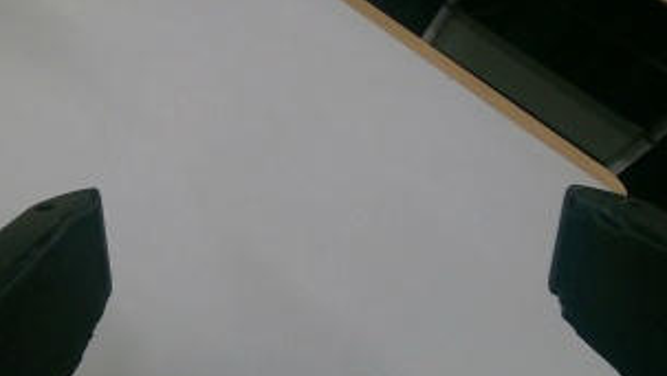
In camera coordinates, the surface at (252,5) has a depth of 14.3 inches.
Looking at the surface at (274,119) and the surface at (436,122), what sits nearer the lens is the surface at (274,119).
In the depth comparison of the surface at (566,108) and the surface at (496,350), the closer one is the surface at (496,350).
The camera sees the surface at (208,133) at a depth of 9.6 inches.
The camera sees the surface at (225,95) at a depth of 10.7 inches.
